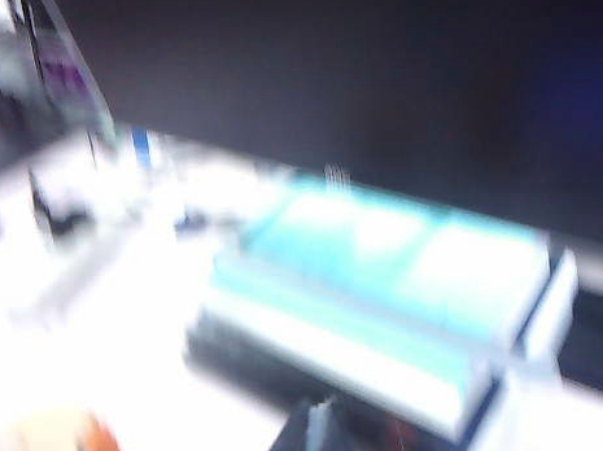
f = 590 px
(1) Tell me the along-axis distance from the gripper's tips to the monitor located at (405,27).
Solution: 0.251m
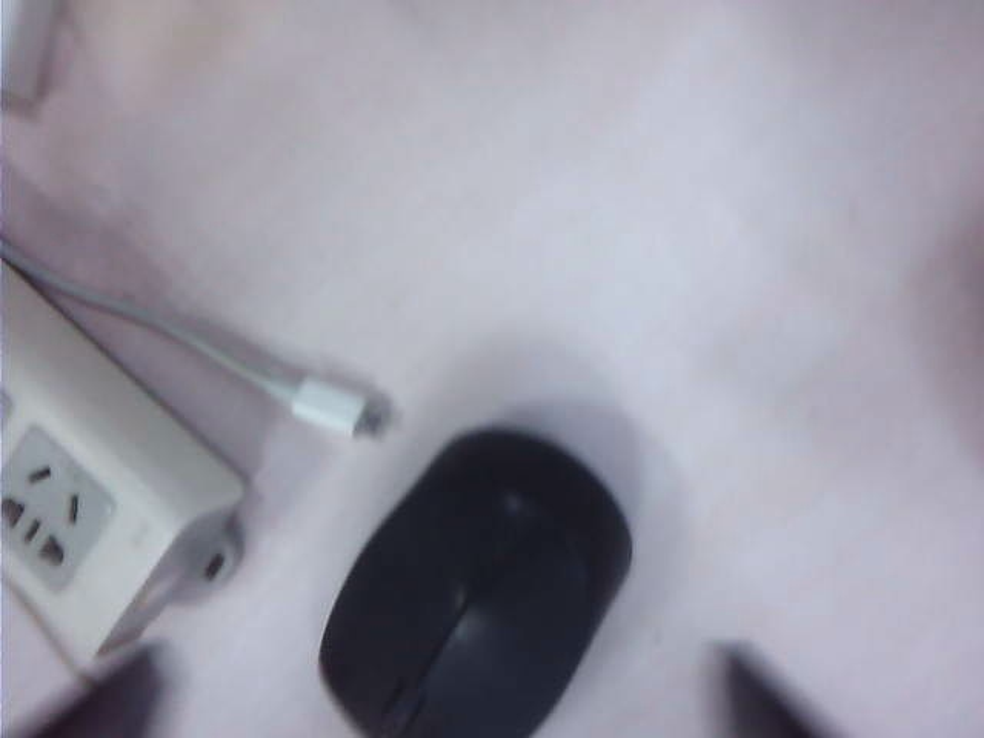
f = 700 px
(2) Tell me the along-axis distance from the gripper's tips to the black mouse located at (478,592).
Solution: 0.053m
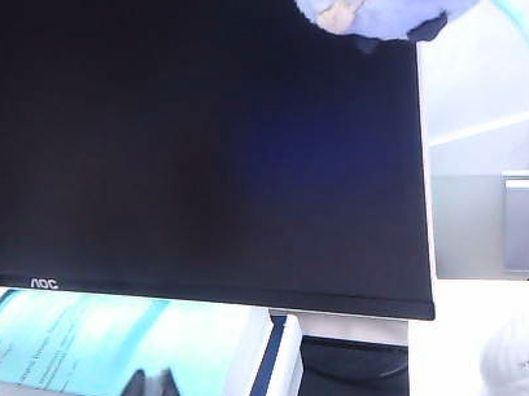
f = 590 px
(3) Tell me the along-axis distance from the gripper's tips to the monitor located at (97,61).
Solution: 0.221m
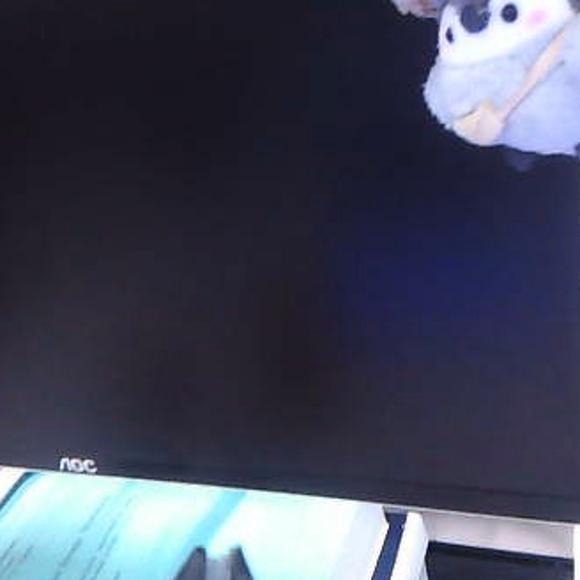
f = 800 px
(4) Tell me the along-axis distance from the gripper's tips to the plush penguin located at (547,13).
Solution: 0.120m
